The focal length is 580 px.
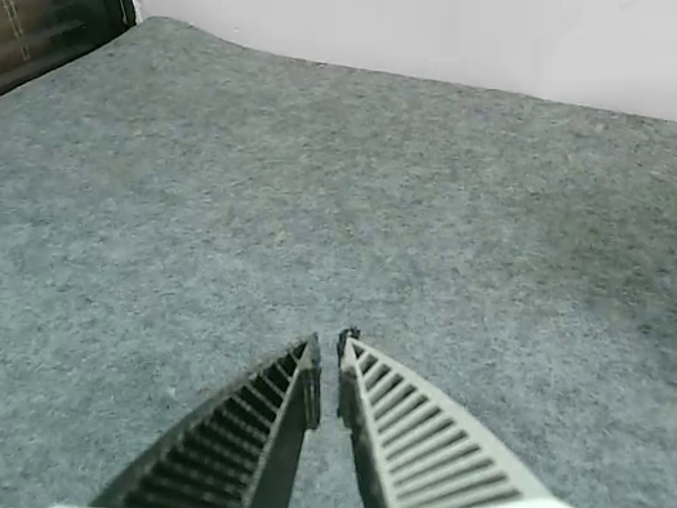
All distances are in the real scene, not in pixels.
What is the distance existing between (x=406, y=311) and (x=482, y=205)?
99 millimetres

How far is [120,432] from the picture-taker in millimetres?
237

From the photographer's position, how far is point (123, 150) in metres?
0.403

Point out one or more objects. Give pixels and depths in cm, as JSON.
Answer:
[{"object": "plain white wall", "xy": [464, 18], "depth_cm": 43.5}]

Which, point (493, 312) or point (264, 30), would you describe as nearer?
point (493, 312)

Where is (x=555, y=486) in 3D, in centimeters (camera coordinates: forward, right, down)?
(21.3, 7.9, 8.5)

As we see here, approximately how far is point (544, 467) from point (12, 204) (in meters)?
0.330

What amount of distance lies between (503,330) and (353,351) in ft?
0.521

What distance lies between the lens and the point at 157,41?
0.534 metres

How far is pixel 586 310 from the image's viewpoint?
0.916 feet

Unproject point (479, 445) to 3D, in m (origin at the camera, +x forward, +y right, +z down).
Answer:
(0.093, 0.022, 0.031)

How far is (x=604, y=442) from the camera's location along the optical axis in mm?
226

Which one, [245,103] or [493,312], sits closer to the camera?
[493,312]

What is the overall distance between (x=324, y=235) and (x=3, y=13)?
0.399m

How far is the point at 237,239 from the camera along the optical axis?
0.328 metres

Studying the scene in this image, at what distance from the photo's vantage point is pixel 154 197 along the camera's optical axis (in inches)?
14.19

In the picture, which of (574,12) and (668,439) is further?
(574,12)

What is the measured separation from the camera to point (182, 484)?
0.286 feet
